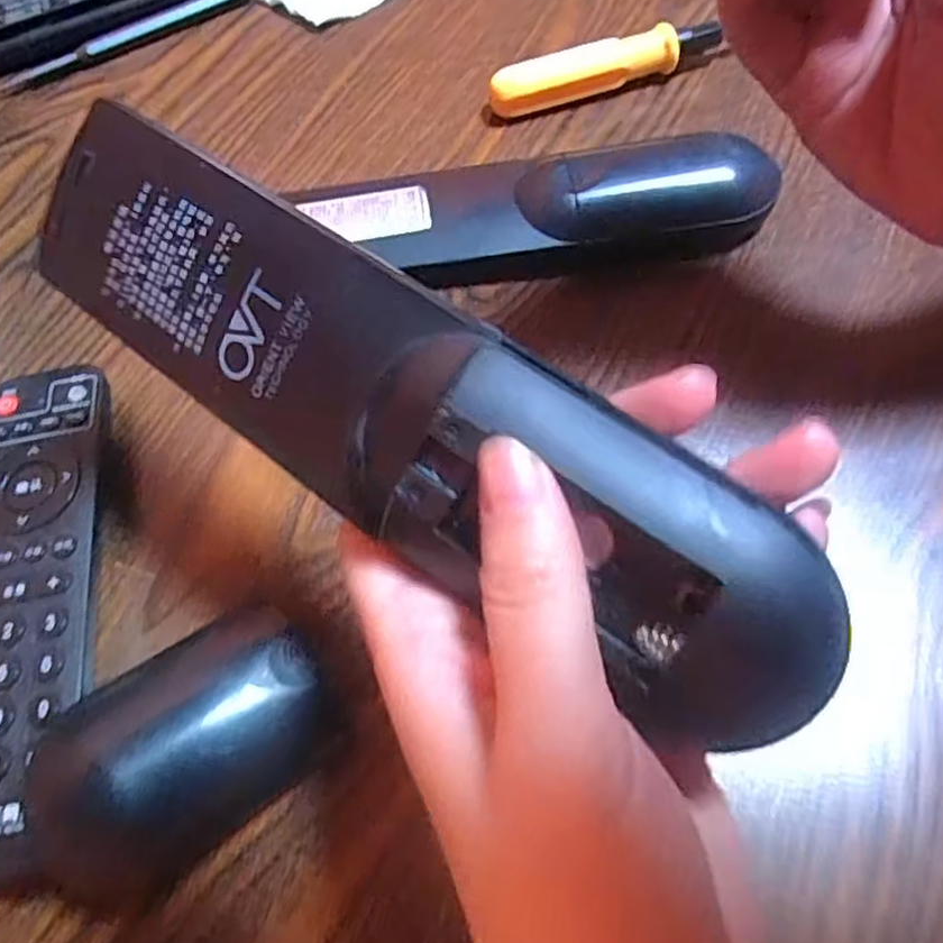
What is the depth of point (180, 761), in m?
0.198
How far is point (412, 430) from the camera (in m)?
0.151
